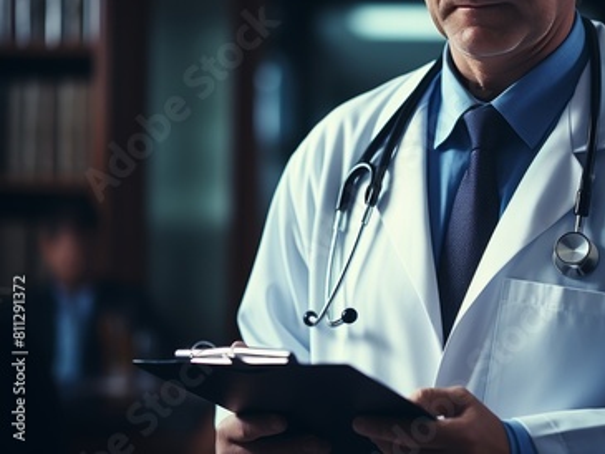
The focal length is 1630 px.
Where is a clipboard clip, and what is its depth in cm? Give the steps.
Pixel: (236, 355)
Edges: (176, 353), (295, 358)
Size in pixels = sqrt((295 - 176)**2 + (358 - 353)**2) = 119 px
Real size ~ 9.9 cm
Distance from the camera = focal length * real size / size in pixels = 1630 * 9.9 / 119 = 135.6 cm
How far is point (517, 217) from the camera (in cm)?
149.7
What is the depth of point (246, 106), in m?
3.302
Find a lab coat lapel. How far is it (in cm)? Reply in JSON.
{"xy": [562, 164], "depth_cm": 152.0}
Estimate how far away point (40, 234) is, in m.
3.289
